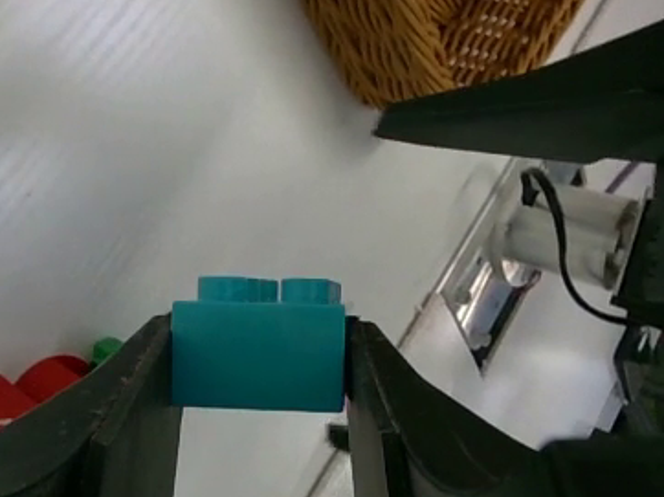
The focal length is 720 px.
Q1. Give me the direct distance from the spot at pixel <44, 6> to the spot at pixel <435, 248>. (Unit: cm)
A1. 30.5 centimetres

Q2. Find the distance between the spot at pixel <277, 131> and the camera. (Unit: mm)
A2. 328 millimetres

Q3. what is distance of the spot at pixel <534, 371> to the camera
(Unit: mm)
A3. 674 millimetres

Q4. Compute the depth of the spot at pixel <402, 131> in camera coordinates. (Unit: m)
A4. 0.189 metres

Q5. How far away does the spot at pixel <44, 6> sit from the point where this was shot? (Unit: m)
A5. 0.226 metres

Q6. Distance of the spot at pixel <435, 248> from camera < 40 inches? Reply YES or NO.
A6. YES

